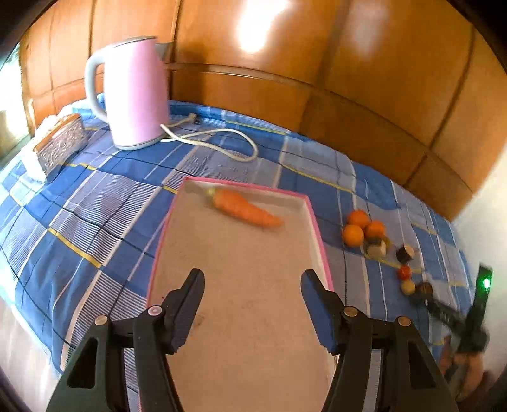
<question>Suppose the pink kettle at (136, 92) gets bumped leftward in the photo. Does that move it toward the centre?</question>
<answer>no</answer>
<question>If the items were numbered upward starting from the bottom of the picture, which of the pink kettle at (136, 92) or the carrot at (245, 208) gets the larger number?</question>
<answer>the pink kettle</answer>
<question>In a left-right flipped copy of this picture, which side would the carrot at (245, 208) be on relative to the pink kettle at (136, 92), right or left?</question>
<answer>left</answer>
